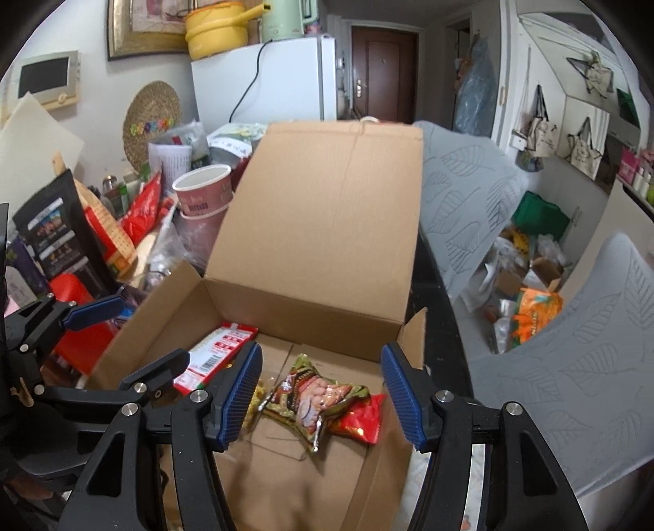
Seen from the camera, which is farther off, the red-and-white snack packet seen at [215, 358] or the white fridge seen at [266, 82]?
The white fridge.
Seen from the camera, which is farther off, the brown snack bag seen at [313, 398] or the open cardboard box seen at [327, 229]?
The open cardboard box.
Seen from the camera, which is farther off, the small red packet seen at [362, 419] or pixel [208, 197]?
Pixel [208, 197].
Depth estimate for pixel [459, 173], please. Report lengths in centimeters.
46.4 centimeters.
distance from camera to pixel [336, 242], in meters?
0.259 meters.
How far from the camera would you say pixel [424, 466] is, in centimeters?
19.0 centimeters.
